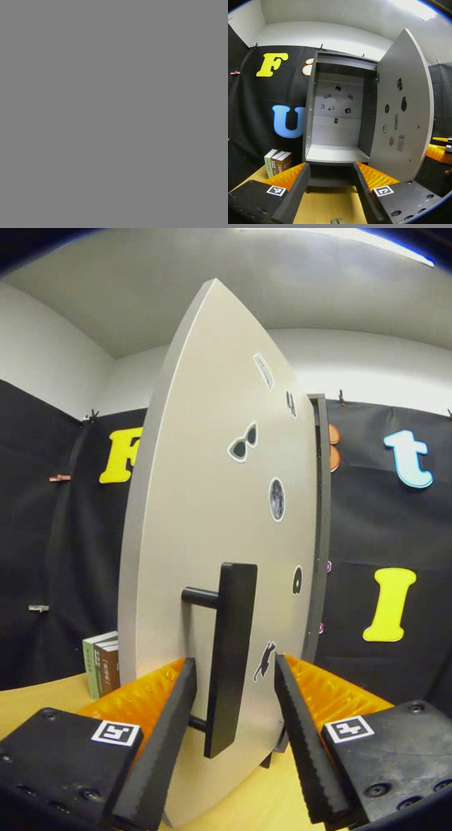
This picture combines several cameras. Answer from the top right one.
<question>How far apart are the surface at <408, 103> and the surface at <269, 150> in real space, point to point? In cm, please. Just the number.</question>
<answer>106.2</answer>
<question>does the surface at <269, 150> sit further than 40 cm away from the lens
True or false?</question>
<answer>True</answer>
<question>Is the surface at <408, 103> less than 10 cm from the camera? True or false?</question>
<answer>False</answer>
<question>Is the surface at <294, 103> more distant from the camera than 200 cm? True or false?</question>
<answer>False</answer>
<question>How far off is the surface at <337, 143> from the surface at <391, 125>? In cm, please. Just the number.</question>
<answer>48.8</answer>
